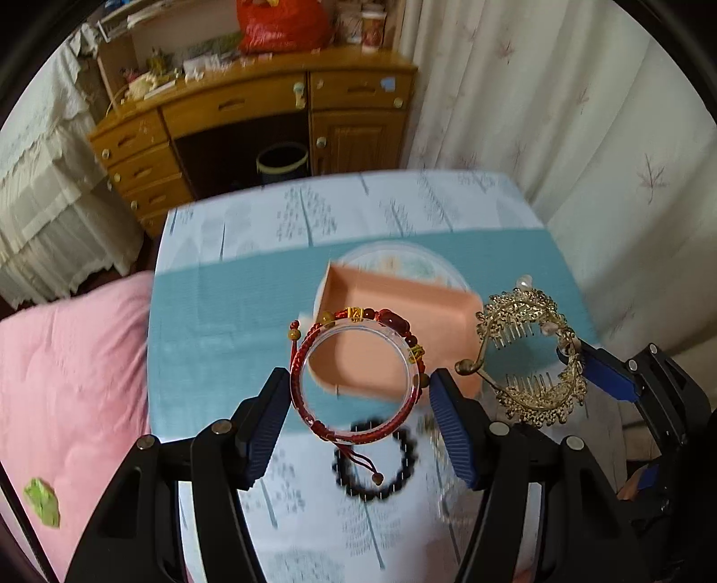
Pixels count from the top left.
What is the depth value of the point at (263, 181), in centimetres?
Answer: ~109.1 centimetres
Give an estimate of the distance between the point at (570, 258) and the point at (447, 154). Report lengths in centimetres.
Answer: ~43.5 centimetres
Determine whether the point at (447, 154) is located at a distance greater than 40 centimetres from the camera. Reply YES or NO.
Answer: YES
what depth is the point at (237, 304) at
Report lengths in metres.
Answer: ~0.320 metres
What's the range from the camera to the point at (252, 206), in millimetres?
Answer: ~390 millimetres
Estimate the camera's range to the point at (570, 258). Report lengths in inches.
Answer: ~15.1 inches
